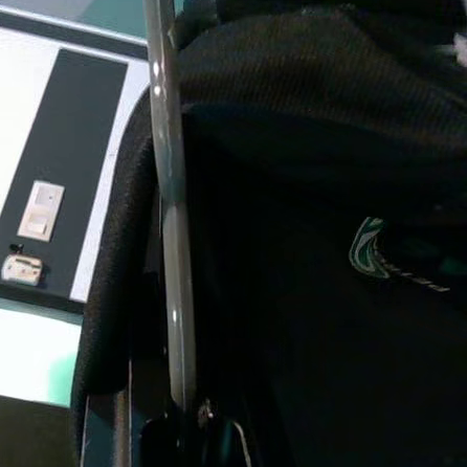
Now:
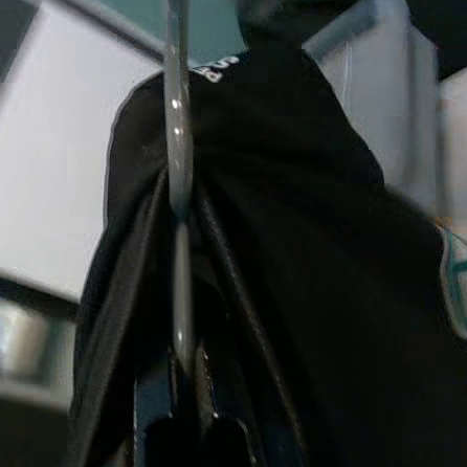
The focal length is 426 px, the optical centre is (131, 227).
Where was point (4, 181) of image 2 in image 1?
hidden
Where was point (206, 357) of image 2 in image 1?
on the gripper
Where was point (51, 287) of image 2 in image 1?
hidden
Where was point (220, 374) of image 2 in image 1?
on the gripper
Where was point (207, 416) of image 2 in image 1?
on the gripper
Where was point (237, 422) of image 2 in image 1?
on the gripper
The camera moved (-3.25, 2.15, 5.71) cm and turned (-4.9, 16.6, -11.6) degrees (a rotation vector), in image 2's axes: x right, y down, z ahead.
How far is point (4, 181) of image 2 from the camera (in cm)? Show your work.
Same point in image 1: hidden, so can't triangulate
Estimated depth ≈ 90.8 cm
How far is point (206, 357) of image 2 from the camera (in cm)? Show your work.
Same point in image 1: it moves with the camera, so can't triangulate
Estimated depth ≈ 7.1 cm
